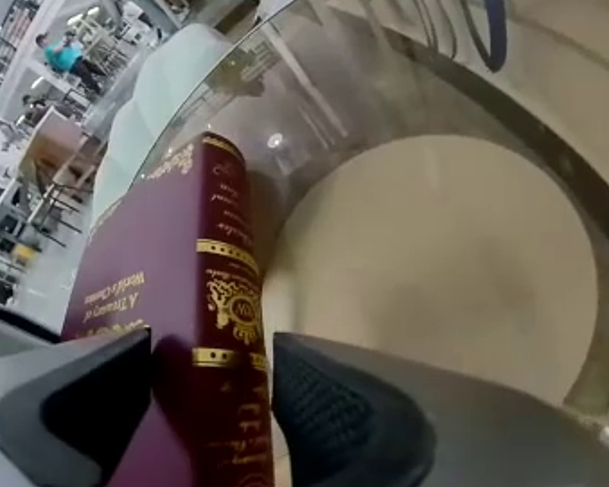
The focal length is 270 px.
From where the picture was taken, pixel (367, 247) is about 41.7 centimetres away.
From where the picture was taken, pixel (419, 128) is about 42.6 centimetres away.
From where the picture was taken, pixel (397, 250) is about 39.7 centimetres away.
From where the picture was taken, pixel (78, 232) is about 181.4 centimetres away.
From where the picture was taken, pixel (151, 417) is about 8.6 centimetres away.
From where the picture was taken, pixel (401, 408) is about 6.1 centimetres away.
